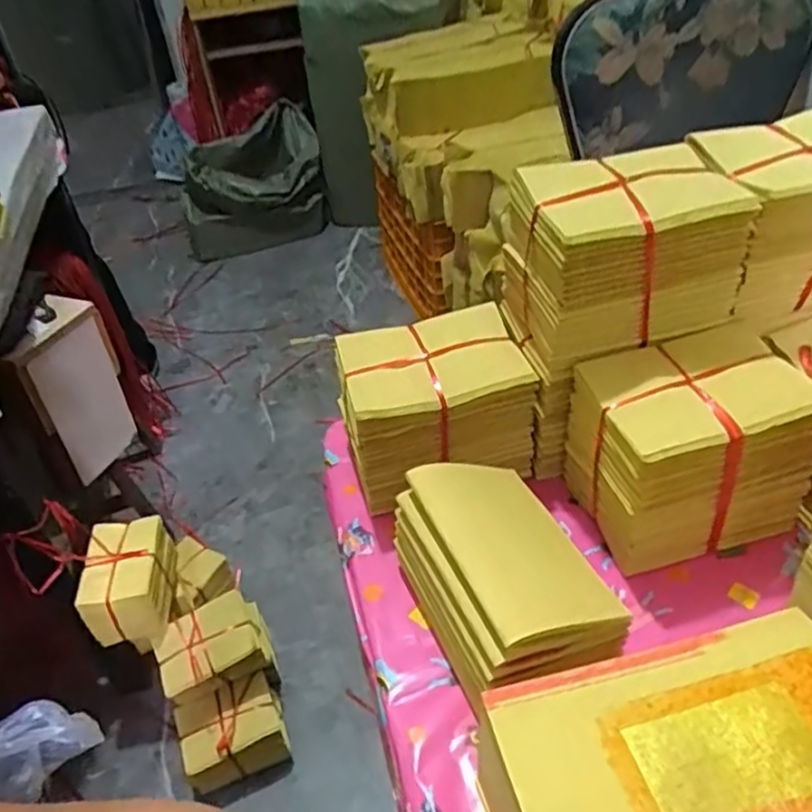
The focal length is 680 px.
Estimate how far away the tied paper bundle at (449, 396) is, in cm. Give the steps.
Endpoints: (346, 429), (539, 379)
True size ≈ 18.7 cm
Size in the image = √((539 - 346)² + (429 - 379)²) = 199 px
Distance = focal length · true size / size in the image = 680 · 18.7 / 199 = 63.9 cm
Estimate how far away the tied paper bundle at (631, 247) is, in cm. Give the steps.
Endpoints: (503, 255), (746, 255)
True size ≈ 20.4 cm
Size in the image = 746 - 503 = 243 px
Distance = focal length · true size / size in the image = 680 · 20.4 / 243 = 57.1 cm
